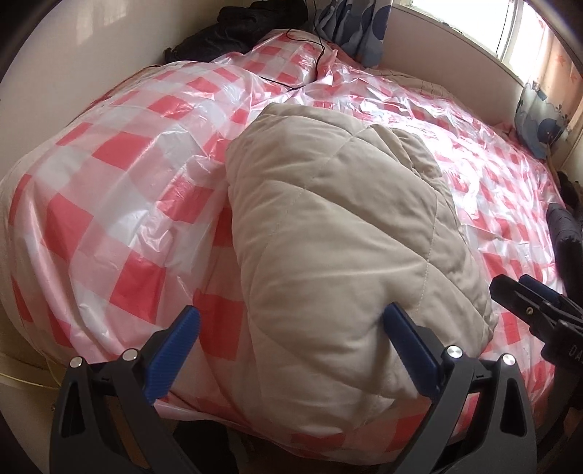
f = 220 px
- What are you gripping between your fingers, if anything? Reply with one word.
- Nothing
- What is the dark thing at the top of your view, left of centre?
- A piece of black cloth
- is pixel column 372, row 228 more distant from the lens than pixel column 261, row 57
Yes or no?
- No.
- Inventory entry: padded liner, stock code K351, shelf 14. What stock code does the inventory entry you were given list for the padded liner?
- The padded liner's stock code is K351.
- distance from camera to pixel column 259, row 428?
- 16.2 centimeters.
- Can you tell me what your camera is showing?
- A puffy beige item, possibly a padded garment, lies on crumpled red and white checked fabric, with dark cloth behind it and black gripper fingers with blue pads in the foreground.
- From where this photo was taken, how far away is the beige quilted jacket at column 328, row 233?
- 13.8 centimeters.
